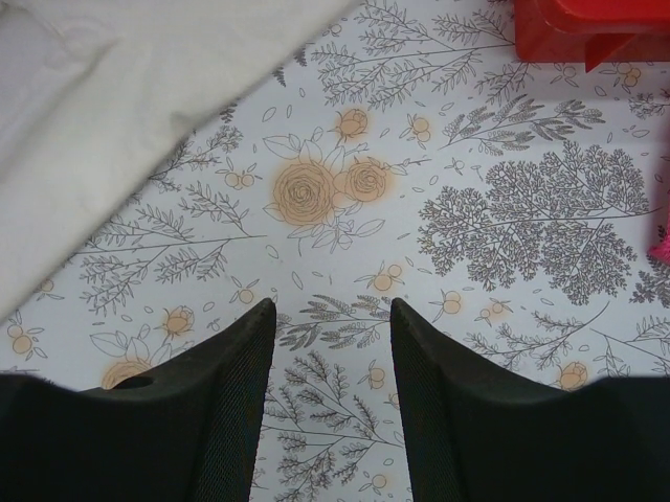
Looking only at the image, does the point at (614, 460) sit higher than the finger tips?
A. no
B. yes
A.
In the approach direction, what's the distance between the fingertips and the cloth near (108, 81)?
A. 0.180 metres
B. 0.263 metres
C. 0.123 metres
A.
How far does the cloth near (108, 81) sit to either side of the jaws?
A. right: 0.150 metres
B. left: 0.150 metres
B.
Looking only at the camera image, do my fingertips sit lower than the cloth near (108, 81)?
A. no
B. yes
B.
